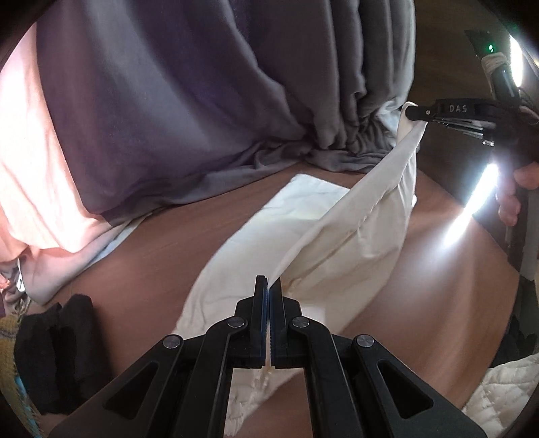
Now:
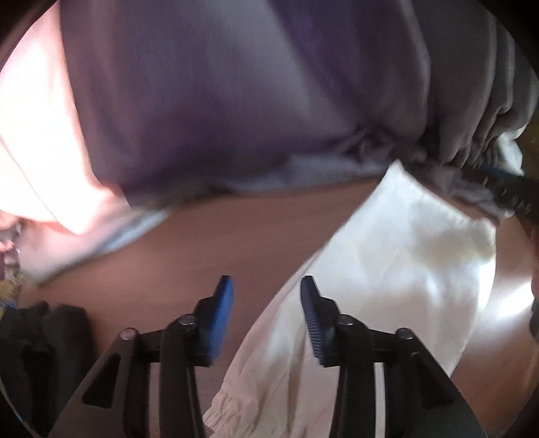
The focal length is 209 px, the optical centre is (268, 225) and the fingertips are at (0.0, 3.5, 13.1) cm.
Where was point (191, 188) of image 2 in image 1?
[148, 206]
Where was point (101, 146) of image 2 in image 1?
[89, 187]
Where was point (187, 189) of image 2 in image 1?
[146, 207]
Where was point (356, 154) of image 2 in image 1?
[252, 162]
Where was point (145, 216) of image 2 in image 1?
[121, 229]
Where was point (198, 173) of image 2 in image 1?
[151, 195]
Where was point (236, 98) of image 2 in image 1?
[163, 149]
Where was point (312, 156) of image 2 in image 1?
[220, 172]
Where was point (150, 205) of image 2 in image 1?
[124, 221]
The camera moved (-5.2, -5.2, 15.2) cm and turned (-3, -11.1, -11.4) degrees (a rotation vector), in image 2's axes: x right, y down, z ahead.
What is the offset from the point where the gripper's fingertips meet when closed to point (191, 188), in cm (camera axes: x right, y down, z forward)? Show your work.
Match in image 1: (148, 206)
Lens distortion: too large to triangulate
Depth ≈ 27.7 cm
Right of the camera ≈ -10.9 cm
Down from the camera ≈ -5.2 cm
Offset = (right, down, depth) - fingertips = (-10.9, -5.2, 27.7) - (0.0, 3.5, 13.1) = (-10.9, -8.7, 14.6) cm
Would closing now pinch that exact spot? no
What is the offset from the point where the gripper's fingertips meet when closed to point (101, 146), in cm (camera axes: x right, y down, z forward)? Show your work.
Match in image 1: (89, 187)
Lens distortion: too large to triangulate
Depth ≈ 17.7 cm
Right of the camera ≈ -20.2 cm
Down from the camera ≈ -9.5 cm
Offset = (right, down, depth) - fingertips = (-20.2, -9.5, 17.7) - (0.0, 3.5, 13.1) = (-20.2, -13.0, 4.6) cm
Would closing now pinch that exact spot? no
